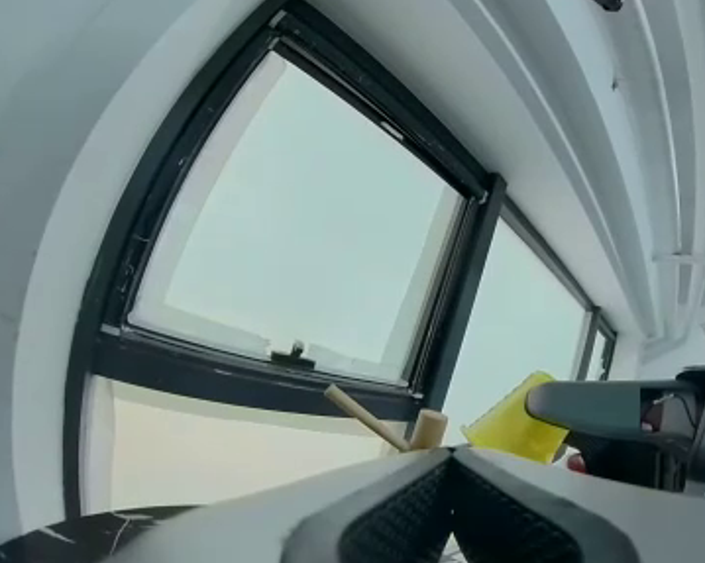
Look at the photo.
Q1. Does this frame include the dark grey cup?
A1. No

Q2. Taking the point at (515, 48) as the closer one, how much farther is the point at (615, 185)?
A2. Roughly 0.293 m

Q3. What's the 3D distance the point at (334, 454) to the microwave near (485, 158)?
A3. I can't tell, because I don't see any microwave.

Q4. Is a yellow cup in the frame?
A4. Yes

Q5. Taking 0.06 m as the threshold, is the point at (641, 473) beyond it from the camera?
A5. Yes

